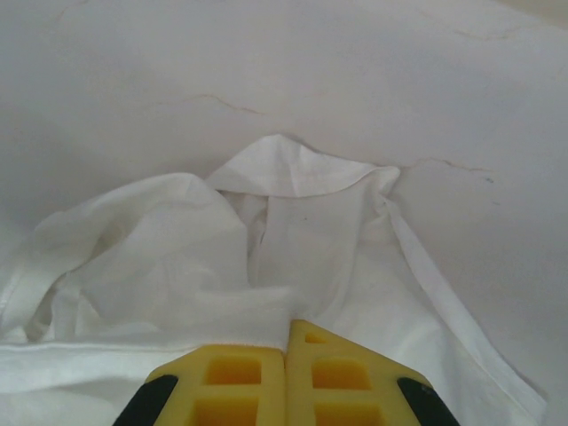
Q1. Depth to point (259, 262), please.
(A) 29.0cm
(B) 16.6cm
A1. A

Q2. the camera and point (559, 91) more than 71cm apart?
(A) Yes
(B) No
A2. B

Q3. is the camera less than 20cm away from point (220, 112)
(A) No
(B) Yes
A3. A

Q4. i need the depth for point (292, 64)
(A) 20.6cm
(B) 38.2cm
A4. B

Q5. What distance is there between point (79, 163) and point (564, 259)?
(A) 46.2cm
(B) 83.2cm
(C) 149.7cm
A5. A

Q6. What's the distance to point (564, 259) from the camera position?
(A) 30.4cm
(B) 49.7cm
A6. A

